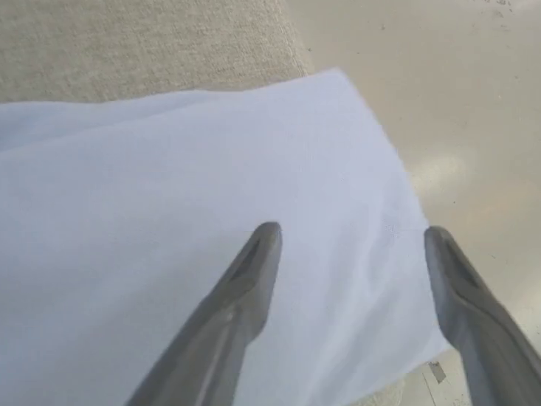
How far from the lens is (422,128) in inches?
15.74

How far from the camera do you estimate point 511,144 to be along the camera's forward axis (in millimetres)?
421

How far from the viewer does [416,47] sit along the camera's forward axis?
0.422 meters

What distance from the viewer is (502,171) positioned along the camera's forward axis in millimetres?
412

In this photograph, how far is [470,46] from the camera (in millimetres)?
428

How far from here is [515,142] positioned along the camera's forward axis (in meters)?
0.423
